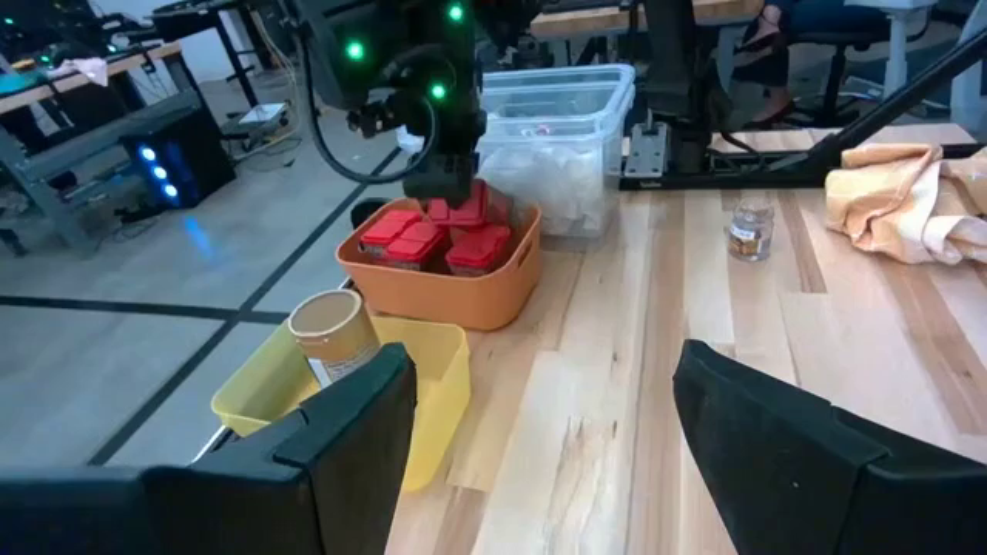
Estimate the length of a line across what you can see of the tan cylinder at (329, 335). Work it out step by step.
True size ≈ 5.5 cm
Endpoints: (303, 350), (368, 314)
Size in the image = √((368 − 303)² + (350 − 314)²) = 74 px
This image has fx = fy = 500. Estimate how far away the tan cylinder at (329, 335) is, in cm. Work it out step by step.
Distance from the camera = focal length × true size / size in the image = 500 × 5.5 / 74 = 37.2 cm
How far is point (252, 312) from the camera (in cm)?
218.0
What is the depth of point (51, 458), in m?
1.669
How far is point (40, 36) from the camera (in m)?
3.109
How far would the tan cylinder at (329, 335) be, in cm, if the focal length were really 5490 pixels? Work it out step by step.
Distance from the camera = focal length × true size / size in the image = 5490 × 5.5 / 74 = 408.0 cm
